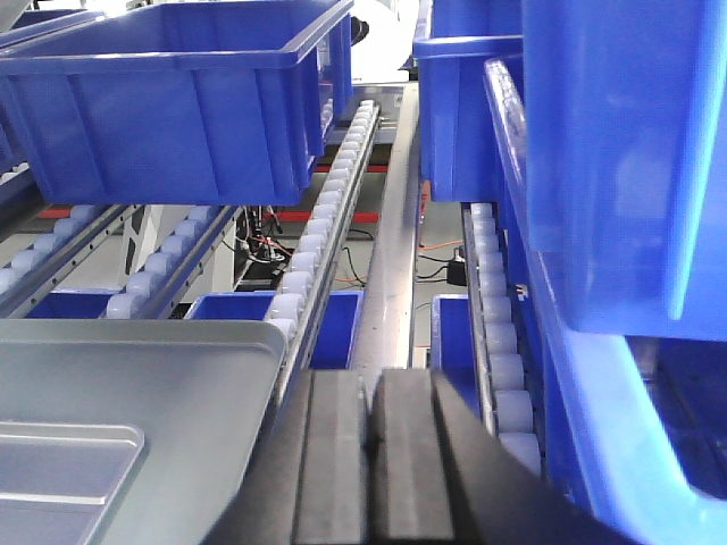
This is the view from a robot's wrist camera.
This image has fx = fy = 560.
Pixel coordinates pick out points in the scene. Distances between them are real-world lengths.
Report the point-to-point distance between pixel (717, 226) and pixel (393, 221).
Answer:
373 millimeters
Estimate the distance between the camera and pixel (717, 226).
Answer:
133 millimeters
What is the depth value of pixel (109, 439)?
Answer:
334 millimeters
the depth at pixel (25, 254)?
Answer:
636 millimeters
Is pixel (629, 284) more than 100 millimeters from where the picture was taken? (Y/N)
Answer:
Y
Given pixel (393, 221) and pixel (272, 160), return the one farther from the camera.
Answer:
pixel (272, 160)
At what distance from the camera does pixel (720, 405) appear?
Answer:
316 millimeters
